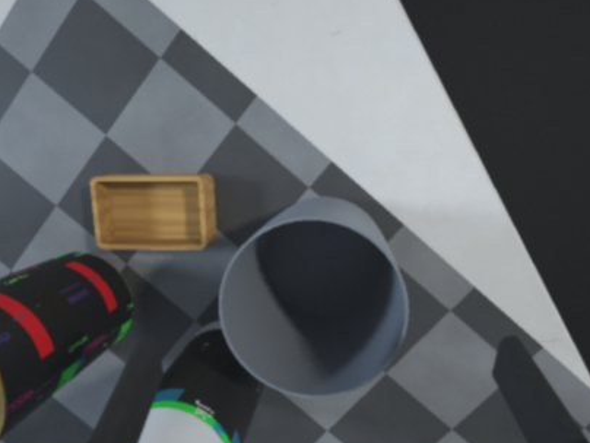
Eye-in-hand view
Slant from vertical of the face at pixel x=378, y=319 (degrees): 1
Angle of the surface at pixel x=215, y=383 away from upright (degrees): 0
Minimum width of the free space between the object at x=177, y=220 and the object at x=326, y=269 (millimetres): 30
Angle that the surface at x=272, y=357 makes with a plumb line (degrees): 0
